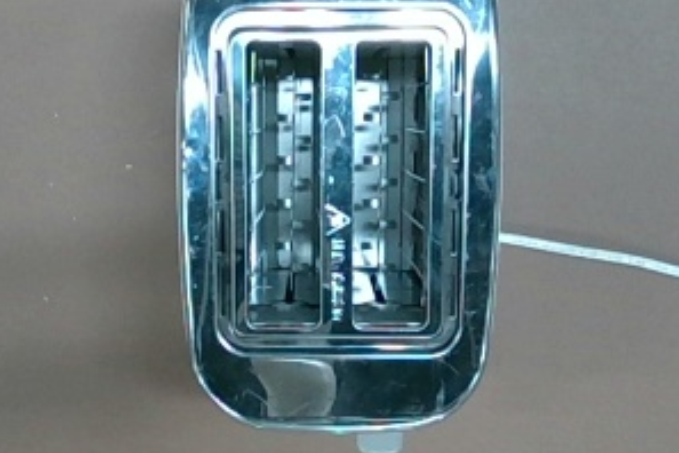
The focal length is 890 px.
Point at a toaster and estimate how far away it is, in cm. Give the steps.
Position in the image: (344, 177)
Edge pixels: (179, 176), (499, 176)
Span in pixels = 499 − 179 = 320 px
Real span ≈ 15.4 cm
Distance = focal length × real span / span in pixels = 890 × 15.4 / 320 = 42.8 cm
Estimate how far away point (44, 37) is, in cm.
59.6
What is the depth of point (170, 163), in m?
0.604
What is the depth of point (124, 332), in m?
0.620
